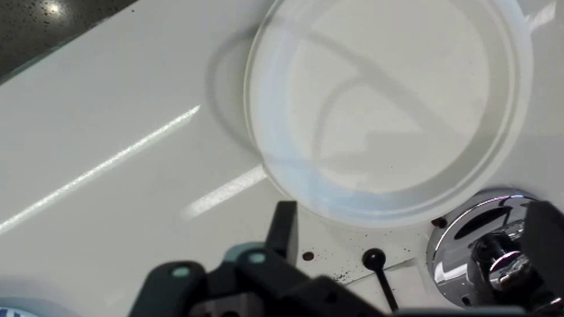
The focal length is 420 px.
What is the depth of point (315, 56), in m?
0.315
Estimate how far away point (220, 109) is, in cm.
32.3
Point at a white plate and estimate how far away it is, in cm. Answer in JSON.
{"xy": [387, 86], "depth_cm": 33.0}
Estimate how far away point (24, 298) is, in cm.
36.5
